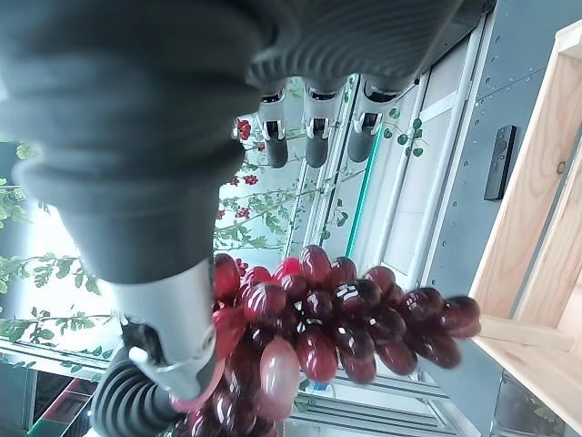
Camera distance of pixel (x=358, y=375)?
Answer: approximately 13.7 cm
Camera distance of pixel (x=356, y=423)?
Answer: approximately 93.7 cm
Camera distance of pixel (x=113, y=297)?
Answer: approximately 6.8 cm
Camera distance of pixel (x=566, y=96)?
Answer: approximately 32.4 cm
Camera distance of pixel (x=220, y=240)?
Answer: approximately 102.8 cm
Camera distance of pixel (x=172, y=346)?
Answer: approximately 7.7 cm
